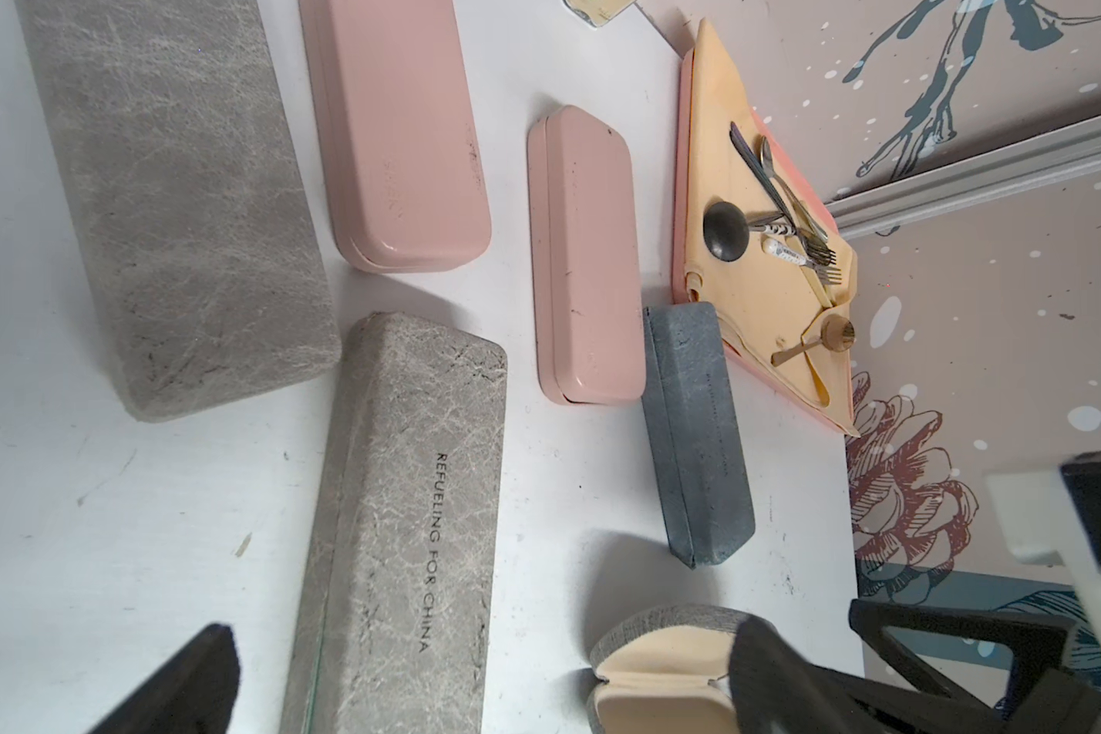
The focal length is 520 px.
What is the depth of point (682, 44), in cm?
49.0
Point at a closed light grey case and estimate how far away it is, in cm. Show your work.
Pixel: (399, 552)
Edges: (307, 557), (492, 587)
Apparent size = √((492 - 307)² + (587 - 557)²) = 187 px
Actual size ≈ 7.3 cm
Distance from the camera = focal length · actual size / apparent size = 520 · 7.3 / 187 = 20.3 cm
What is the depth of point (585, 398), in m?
0.28
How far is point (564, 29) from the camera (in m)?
0.36
